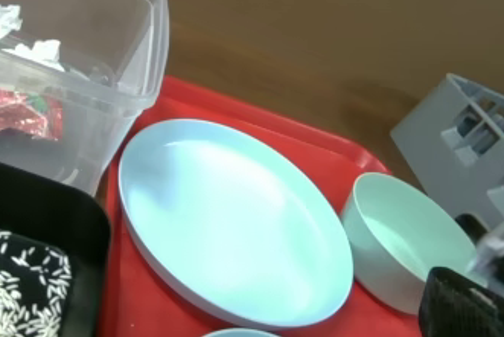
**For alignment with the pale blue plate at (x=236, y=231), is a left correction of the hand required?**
no

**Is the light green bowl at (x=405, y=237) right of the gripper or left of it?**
right

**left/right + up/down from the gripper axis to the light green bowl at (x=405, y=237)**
right 19.4 centimetres, down 21.1 centimetres

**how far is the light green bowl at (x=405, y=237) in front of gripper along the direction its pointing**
27.2 centimetres

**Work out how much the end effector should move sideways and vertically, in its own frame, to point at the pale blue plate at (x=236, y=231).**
right 3.8 centimetres, down 16.1 centimetres

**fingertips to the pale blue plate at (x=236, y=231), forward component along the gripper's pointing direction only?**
21.9 centimetres

